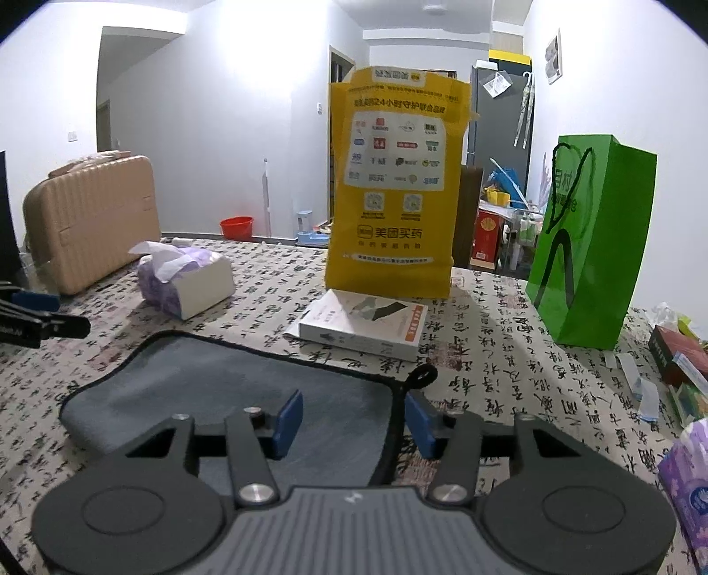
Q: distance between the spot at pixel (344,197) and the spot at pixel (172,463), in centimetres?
37.8 cm or so.
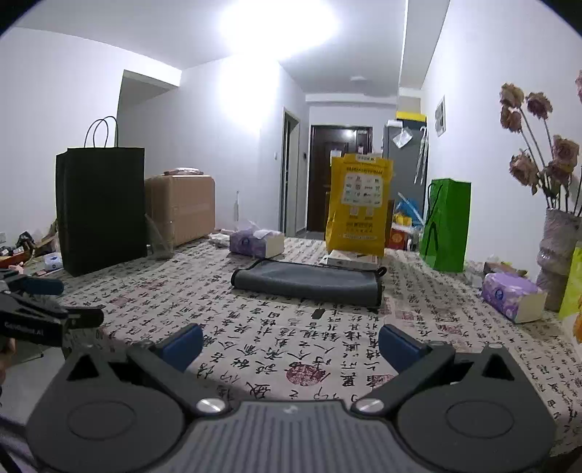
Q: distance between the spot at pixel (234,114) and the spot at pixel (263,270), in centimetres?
310.2 cm or so.
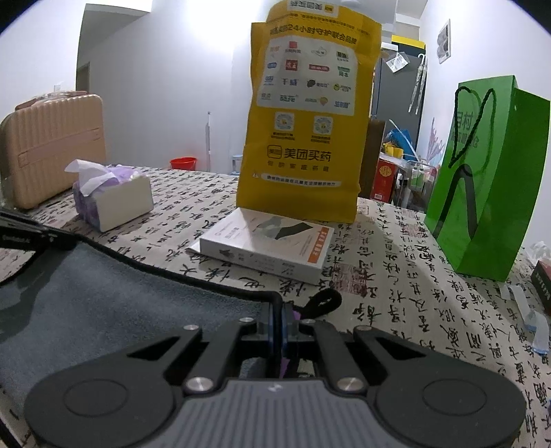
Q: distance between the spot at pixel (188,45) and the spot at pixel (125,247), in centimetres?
307.2 cm or so.
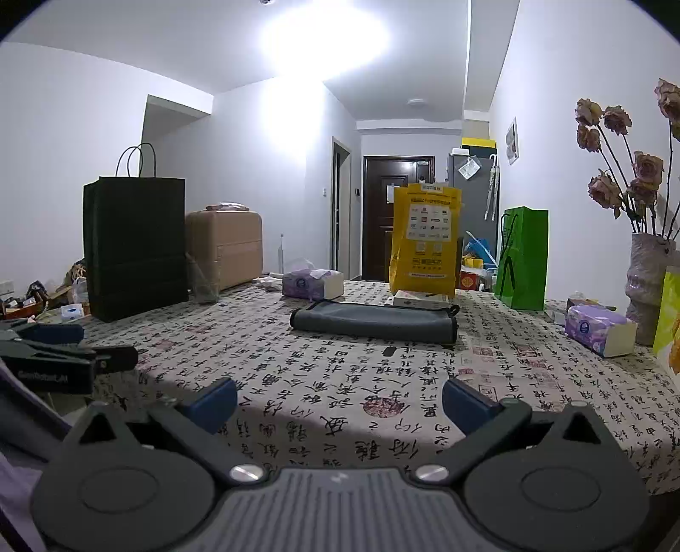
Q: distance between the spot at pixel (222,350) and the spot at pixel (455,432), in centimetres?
36.0 cm or so.
